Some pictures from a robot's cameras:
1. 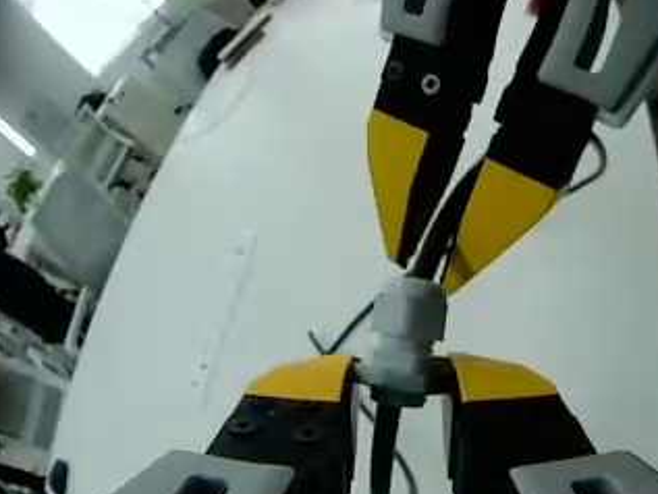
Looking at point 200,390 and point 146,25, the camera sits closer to point 200,390.
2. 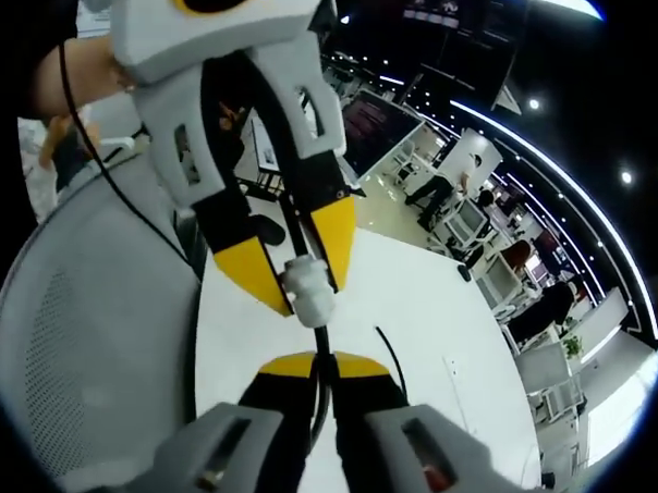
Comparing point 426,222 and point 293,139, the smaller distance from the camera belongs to point 293,139.
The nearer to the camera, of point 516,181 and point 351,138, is point 351,138.
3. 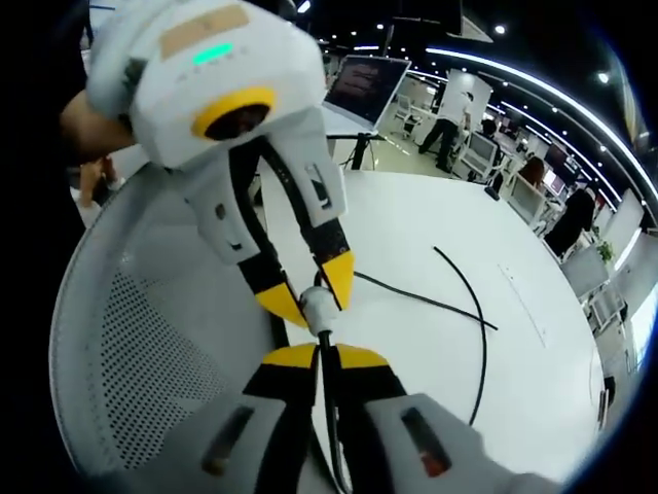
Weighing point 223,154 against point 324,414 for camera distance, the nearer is point 223,154.
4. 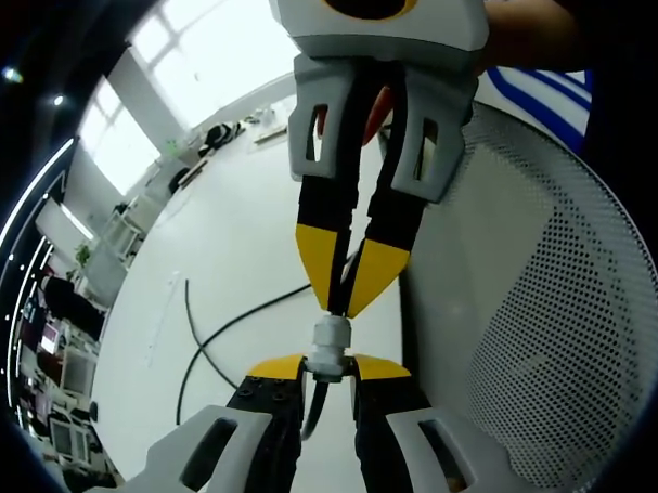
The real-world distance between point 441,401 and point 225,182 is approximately 34.9 in.
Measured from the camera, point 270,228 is 19.2 in away.
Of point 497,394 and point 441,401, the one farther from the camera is point 441,401.
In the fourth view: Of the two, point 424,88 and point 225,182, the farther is point 225,182.
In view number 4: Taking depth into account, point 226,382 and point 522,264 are 16.1 in apart.
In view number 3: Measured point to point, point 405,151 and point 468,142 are 51.2 in apart.
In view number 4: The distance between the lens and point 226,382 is 11.7 in.
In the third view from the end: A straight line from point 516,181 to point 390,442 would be 251.8 in long.
